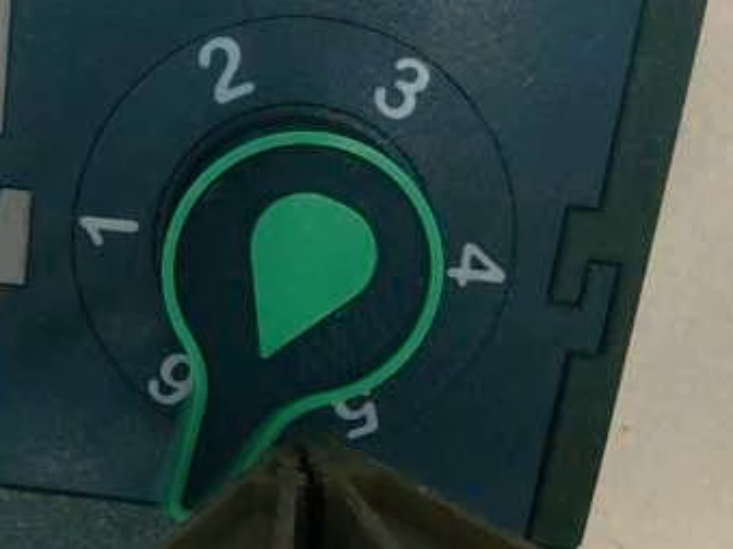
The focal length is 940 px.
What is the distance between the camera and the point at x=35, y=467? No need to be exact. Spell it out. One hundred sixty millimetres.
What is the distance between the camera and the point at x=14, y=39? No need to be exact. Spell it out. One hundred forty-four millimetres.
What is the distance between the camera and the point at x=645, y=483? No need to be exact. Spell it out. Two hundred seventy-five millimetres.
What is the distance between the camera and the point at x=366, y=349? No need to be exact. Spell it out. One hundred forty-three millimetres.
